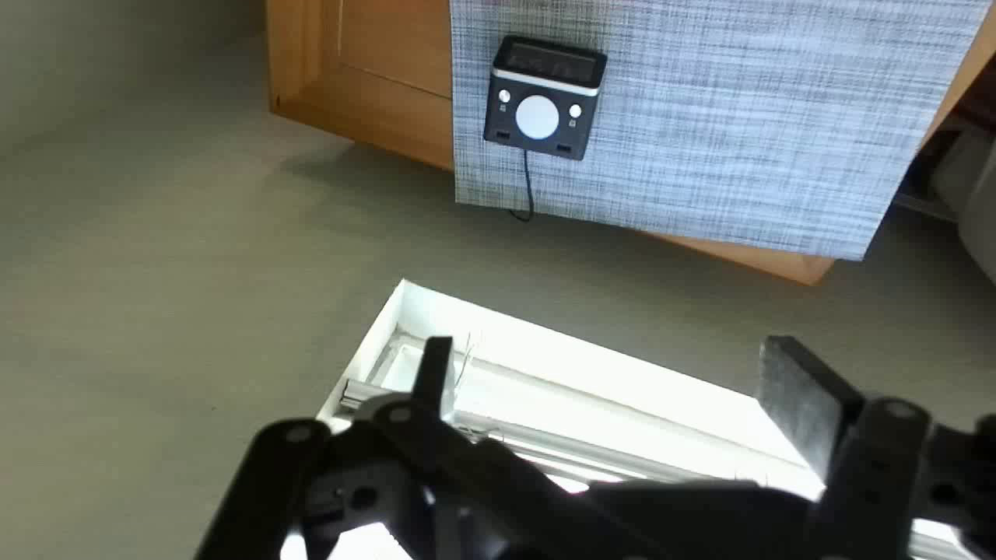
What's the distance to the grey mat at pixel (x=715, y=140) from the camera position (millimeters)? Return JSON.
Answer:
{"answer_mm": 562}
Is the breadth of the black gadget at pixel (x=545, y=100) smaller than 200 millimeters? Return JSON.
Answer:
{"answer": true}
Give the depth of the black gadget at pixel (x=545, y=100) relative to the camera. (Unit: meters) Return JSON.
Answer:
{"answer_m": 0.510}
